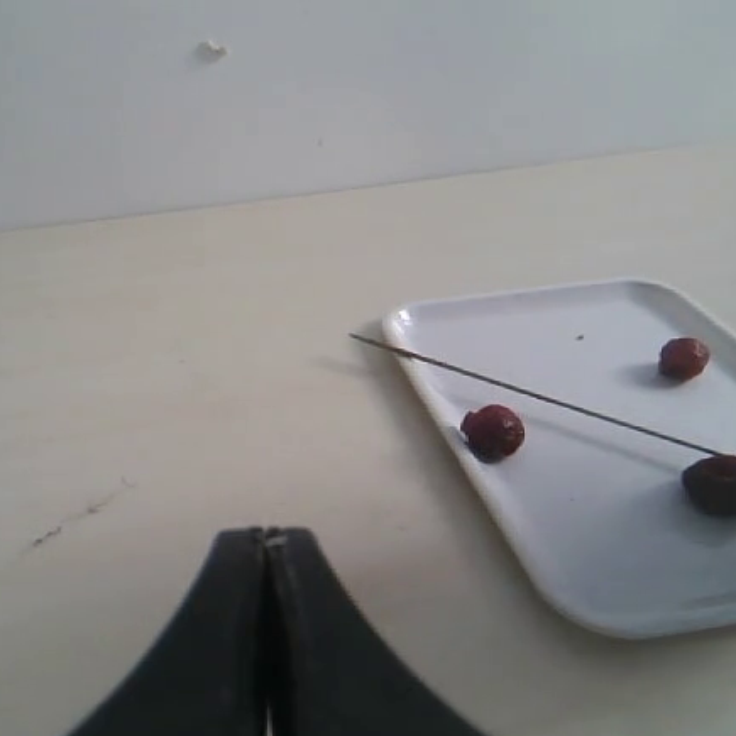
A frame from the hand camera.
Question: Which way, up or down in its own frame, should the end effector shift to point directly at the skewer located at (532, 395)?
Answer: down

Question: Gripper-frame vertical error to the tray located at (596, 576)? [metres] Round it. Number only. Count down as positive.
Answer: 0.13

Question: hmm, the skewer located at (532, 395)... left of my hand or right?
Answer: right

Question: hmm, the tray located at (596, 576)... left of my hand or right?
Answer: right

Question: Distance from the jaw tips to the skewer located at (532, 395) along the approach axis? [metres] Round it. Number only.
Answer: 0.32

